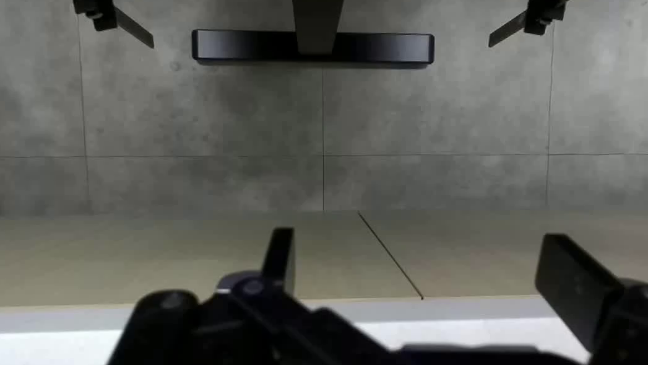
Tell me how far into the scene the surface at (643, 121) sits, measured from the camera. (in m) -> ~1.29m.
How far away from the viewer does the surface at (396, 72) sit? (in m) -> ~1.27m.
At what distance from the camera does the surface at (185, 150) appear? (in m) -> ~1.26m.
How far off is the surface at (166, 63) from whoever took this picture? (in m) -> ~1.25m.
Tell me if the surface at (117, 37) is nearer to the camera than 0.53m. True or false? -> False.
